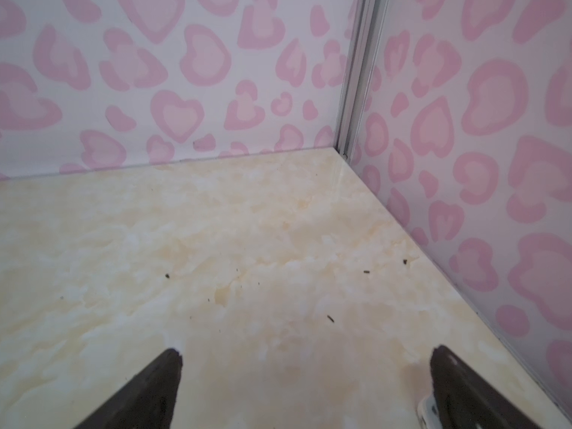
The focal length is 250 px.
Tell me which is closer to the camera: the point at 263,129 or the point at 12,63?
the point at 12,63

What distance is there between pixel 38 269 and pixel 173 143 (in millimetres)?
237

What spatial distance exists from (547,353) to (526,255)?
0.322 ft

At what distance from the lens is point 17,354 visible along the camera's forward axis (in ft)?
0.68

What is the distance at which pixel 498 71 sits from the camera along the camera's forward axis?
0.821 feet

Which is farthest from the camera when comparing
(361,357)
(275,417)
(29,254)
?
(29,254)

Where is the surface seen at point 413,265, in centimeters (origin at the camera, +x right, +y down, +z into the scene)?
(15.1, 5.7, 28.5)

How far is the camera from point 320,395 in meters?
0.19

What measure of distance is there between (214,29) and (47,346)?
37.6 centimetres

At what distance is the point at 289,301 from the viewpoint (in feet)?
0.81

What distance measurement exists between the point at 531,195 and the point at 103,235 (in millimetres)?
460

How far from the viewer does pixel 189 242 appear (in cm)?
29.6

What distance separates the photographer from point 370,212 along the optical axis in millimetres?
351

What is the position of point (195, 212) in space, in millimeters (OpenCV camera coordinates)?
(-114, -2, 333)

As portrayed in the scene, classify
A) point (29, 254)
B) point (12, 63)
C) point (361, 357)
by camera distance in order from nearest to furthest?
point (361, 357), point (29, 254), point (12, 63)

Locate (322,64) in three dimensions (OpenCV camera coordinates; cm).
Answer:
(6.3, -23.5, 42.4)

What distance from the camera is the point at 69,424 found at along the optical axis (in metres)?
0.18

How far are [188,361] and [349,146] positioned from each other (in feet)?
1.43

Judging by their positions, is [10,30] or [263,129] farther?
[263,129]

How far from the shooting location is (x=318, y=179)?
1.324ft

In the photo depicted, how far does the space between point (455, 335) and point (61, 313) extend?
357mm

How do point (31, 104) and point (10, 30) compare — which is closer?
point (10, 30)

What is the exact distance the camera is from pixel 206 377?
0.20m
